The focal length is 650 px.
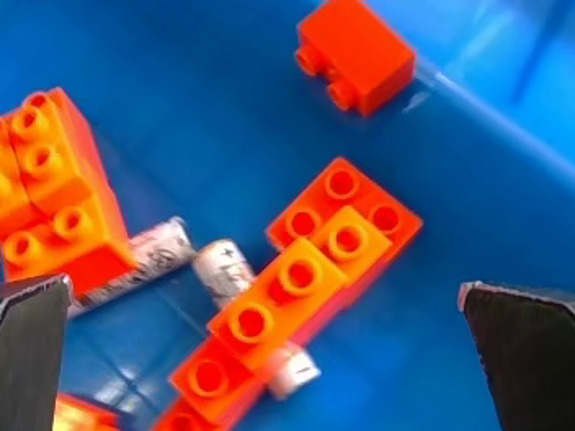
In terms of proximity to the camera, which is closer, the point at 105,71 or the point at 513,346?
the point at 513,346

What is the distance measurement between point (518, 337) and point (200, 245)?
12.0 centimetres

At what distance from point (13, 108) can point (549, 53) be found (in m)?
0.168

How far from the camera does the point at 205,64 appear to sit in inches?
8.41

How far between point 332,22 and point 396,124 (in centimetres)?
3.5

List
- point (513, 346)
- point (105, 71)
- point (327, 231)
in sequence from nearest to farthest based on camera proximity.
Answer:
point (513, 346)
point (327, 231)
point (105, 71)

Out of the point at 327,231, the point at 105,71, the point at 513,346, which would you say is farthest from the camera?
the point at 105,71

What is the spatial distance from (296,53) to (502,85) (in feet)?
0.197

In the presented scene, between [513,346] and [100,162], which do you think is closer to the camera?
[513,346]

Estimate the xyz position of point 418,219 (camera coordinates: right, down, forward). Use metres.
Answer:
(0.035, 0.001, 0.178)

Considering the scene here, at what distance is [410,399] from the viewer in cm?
17.3

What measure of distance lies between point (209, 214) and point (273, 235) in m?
0.025

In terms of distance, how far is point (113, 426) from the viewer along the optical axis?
17.6 centimetres

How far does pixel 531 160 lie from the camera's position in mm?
189

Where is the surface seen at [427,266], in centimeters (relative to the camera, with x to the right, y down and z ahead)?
(3.9, 1.5, 18.4)

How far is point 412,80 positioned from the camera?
0.200m

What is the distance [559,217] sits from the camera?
0.604 feet

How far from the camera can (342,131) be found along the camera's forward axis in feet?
0.655

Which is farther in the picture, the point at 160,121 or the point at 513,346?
the point at 160,121

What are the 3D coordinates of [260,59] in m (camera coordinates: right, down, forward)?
(-0.009, -0.049, 0.211)

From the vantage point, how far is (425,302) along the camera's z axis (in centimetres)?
18.1

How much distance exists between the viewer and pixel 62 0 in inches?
8.99

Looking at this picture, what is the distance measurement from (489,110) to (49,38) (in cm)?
14.7
